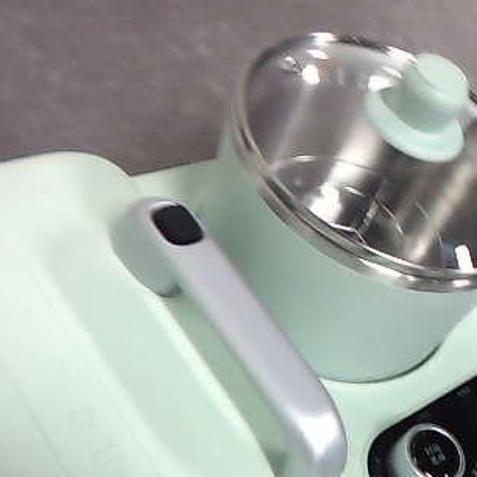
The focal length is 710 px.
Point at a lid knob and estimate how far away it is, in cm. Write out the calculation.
Position in the image: (415, 114)
Endpoints: (389, 142), (466, 82)
Apparent size = √((466 - 389)² + (142 - 82)²) = 98 px
True size ≈ 4.2 cm
Depth = focal length × true size / apparent size = 710 × 4.2 / 98 = 30.4 cm
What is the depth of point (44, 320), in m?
0.282
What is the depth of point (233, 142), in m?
0.308
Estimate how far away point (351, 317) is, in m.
0.319
